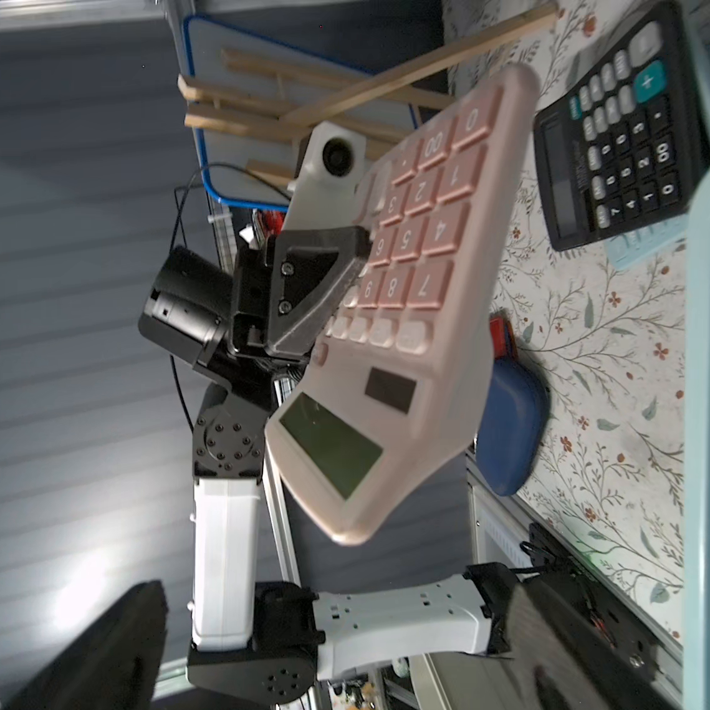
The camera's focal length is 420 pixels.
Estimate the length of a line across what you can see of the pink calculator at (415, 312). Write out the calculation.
Real size ≈ 14.1 cm
Endpoints: (330, 536), (511, 64)
Size in the image = sqrt((511 - 330)^2 + (536 - 64)^2) = 506 px
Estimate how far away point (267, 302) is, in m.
0.247
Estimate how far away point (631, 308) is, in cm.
38.0
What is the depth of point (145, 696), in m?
0.082
